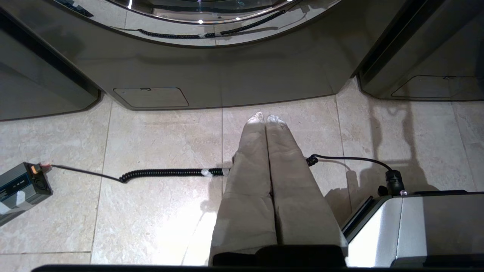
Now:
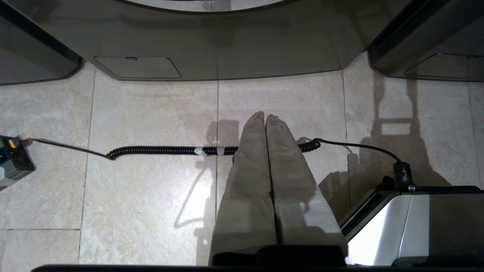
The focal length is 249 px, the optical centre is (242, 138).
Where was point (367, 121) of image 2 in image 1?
[362, 140]
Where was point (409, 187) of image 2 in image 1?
[401, 192]
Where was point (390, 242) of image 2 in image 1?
[386, 243]
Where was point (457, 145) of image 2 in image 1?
[450, 159]
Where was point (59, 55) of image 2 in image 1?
[82, 89]
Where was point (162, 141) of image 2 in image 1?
[170, 164]
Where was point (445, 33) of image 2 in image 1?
[419, 57]
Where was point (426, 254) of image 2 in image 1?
[424, 254]
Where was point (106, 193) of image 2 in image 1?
[117, 215]
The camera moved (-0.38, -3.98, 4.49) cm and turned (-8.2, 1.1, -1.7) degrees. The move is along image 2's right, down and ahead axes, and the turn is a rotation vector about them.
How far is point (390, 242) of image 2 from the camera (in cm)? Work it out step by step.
Same point in image 1: (386, 243)
Lens distortion: small
Corrected for the turn = (386, 243) rotated by (8.2, -1.1, 1.7) degrees = (370, 206)
Disparity in y = 206 − 242 = -36 px
Pixels from centre = 206 − 138 = 68 px
Depth = (focal length × move down − pixels from centre × move ahead) / disparity = (249 × (-3.98) − 68 × 4.49) / (-36) = (-991.02 − 305.32) / (-36) = -1296.34 / (-36) = 36.0 cm
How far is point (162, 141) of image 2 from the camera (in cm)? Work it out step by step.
Same point in image 1: (170, 164)
Lens distortion: small
Corrected for the turn = (170, 164) rotated by (8.2, -1.1, 1.7) degrees = (165, 126)
Disparity in y = 126 − 141 = -15 px
Pixels from centre = 126 − 138 = -12 px
Depth = (focal length × move down − pixels from centre × move ahead) / disparity = (249 × (-3.98) − (-12) × 4.49) / (-15) = (-991.02 − (-53.88)) / (-15) = -937.14 / (-15) = 62.5 cm
